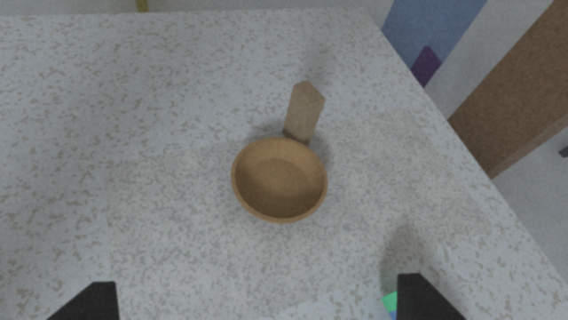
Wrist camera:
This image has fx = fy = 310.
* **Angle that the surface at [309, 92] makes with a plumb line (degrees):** 89
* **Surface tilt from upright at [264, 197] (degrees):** 90
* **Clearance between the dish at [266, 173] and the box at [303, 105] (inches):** 0.3
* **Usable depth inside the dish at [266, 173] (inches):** 1.0
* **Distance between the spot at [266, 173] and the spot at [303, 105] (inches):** 4.1
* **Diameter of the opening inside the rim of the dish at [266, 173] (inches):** 4.4
